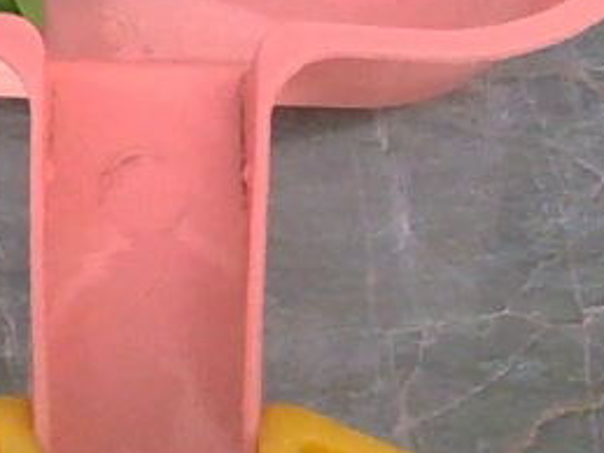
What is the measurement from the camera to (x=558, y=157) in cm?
15.7

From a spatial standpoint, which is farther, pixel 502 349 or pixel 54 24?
pixel 502 349

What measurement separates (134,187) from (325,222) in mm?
57

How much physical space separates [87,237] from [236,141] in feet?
0.061

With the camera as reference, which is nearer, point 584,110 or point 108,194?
point 108,194

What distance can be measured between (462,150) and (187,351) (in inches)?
2.97

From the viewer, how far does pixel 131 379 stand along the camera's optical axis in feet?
0.299

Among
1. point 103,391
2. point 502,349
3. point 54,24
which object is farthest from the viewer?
point 502,349

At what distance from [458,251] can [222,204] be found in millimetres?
66

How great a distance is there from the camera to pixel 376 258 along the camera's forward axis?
14.9 centimetres

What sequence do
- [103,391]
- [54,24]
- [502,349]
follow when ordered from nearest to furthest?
[103,391] → [54,24] → [502,349]

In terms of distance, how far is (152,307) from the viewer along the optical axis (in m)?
0.092

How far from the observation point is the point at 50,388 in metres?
0.089

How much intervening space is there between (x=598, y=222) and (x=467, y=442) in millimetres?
41

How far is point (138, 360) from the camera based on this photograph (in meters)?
0.091

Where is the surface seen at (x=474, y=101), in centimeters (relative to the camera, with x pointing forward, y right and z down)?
(15.3, 2.8, -2.1)

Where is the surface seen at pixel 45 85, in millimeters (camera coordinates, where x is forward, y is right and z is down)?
(89, -26, -14)

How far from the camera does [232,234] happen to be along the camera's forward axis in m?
0.094

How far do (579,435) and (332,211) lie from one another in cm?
5.2

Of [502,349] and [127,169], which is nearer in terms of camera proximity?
[127,169]

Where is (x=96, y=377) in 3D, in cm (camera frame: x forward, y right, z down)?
(9.0, -2.0, 1.5)

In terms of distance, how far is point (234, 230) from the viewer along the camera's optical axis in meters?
0.094

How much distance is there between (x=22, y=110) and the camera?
13.5 centimetres
